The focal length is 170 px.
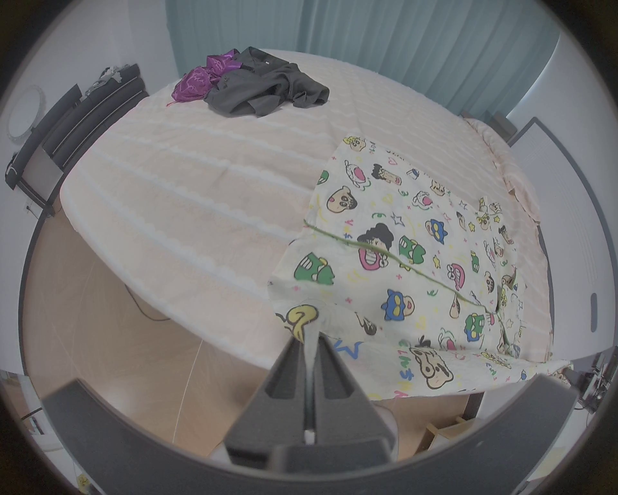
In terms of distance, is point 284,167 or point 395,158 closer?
point 284,167

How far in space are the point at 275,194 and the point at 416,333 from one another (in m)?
0.274

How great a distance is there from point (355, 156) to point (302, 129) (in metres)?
0.128

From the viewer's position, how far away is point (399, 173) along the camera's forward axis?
28.6cm

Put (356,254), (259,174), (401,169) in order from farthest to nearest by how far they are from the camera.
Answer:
(401,169) → (259,174) → (356,254)

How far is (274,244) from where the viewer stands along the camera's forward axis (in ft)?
0.672

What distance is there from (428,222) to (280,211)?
24.5cm

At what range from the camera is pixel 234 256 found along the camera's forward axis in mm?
192

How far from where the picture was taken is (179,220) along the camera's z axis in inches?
7.80

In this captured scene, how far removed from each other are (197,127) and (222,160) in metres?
0.155

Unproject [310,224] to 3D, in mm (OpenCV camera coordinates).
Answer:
(3, -30, 216)

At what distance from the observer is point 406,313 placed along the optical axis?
188 millimetres

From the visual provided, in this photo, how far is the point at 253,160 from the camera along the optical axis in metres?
0.252

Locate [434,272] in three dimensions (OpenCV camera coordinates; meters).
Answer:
(0.189, 0.037, 0.212)

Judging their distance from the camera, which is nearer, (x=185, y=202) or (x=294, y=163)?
(x=185, y=202)

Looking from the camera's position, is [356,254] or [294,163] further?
[294,163]

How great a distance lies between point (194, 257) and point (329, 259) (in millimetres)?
168

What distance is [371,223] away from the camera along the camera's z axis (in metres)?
0.225

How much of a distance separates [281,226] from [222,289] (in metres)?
0.106

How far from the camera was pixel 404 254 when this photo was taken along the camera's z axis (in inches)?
8.42

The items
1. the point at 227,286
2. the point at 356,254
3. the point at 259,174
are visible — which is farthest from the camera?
the point at 259,174

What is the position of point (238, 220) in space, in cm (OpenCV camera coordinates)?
(-9.3, -3.5, 21.0)

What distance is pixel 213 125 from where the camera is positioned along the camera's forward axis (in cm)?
28.1
